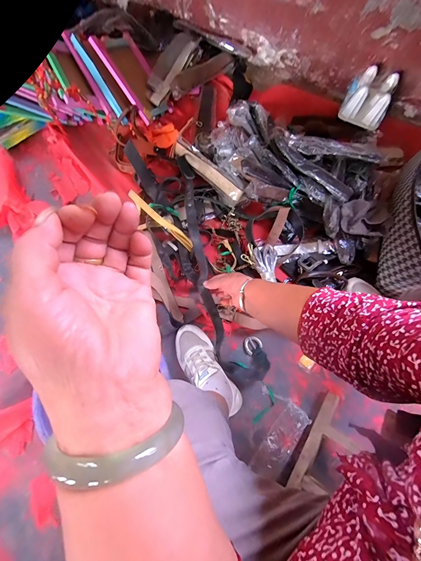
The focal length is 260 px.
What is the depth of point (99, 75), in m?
0.69
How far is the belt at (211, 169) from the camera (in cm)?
73.6
